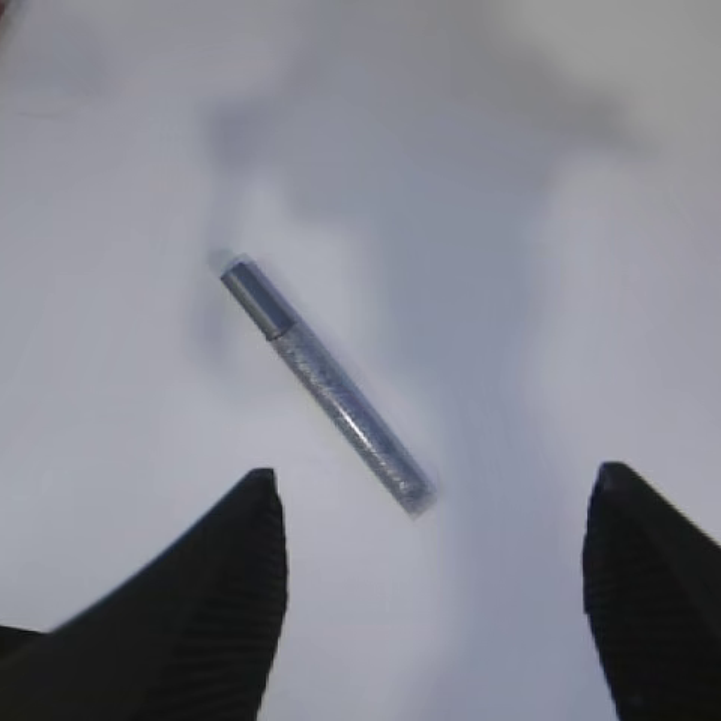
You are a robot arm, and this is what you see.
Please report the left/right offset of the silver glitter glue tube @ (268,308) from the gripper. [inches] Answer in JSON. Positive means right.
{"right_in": -2.5}

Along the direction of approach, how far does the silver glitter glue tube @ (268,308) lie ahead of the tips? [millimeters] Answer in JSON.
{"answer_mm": 176}

